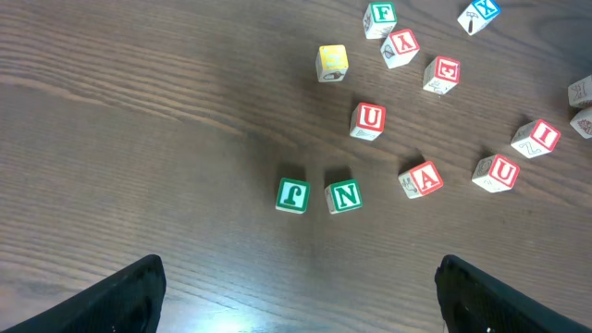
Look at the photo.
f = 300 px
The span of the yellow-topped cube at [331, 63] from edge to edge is 3.6 centimetres.
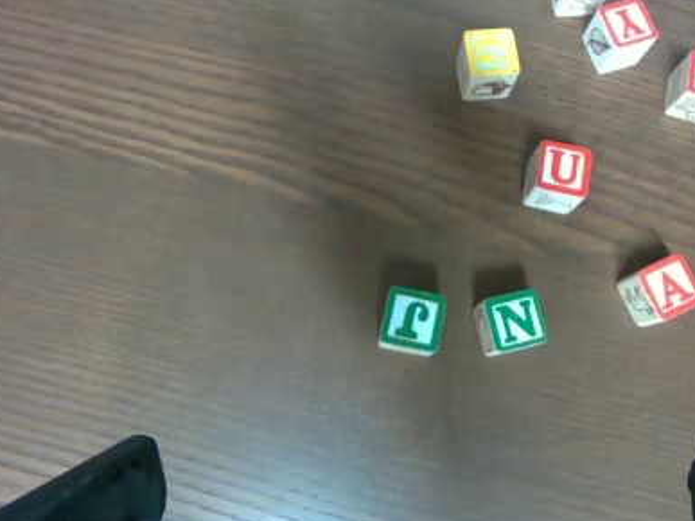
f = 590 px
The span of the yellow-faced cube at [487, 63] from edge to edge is 3.6 centimetres.
